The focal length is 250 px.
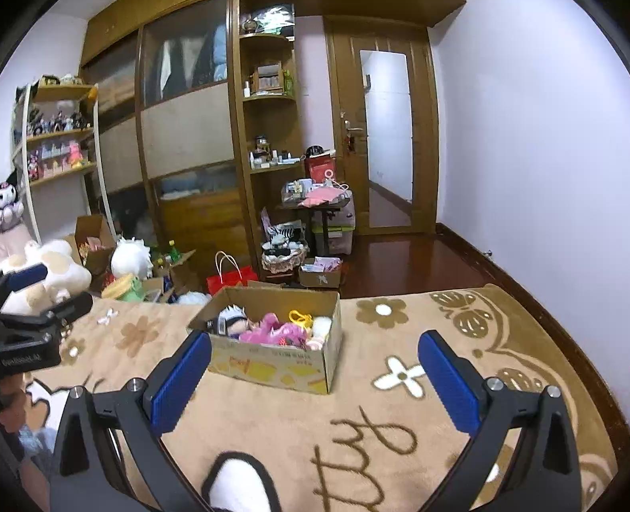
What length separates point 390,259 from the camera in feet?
5.80

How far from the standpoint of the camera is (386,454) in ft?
0.78

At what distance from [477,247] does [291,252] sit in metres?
1.35

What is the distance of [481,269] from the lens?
4.855 feet

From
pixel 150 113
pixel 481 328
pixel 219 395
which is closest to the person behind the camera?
pixel 219 395

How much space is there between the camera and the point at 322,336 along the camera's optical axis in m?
0.41

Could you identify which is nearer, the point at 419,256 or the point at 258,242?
the point at 258,242

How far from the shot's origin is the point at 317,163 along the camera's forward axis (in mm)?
1719

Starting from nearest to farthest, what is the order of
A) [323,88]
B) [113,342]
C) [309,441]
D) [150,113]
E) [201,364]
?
[201,364] < [309,441] < [113,342] < [150,113] < [323,88]

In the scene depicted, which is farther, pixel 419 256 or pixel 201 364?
pixel 419 256

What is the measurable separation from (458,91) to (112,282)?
2613mm

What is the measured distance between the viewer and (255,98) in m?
1.14

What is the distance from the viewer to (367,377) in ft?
1.22

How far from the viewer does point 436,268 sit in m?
1.61

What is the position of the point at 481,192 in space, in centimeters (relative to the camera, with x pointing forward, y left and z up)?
(141.9, -118.1, 45.7)

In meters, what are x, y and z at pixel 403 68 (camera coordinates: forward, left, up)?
(1.528, -0.740, 1.590)

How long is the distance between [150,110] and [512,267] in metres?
2.47

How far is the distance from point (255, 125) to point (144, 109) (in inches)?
31.28

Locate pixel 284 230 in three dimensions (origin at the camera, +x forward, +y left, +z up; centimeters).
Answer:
(154.4, 19.4, 16.1)

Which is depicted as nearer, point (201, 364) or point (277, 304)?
point (201, 364)

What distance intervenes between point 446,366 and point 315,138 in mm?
1947

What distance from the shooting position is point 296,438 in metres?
0.28

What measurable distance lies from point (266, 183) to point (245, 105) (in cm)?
54.6
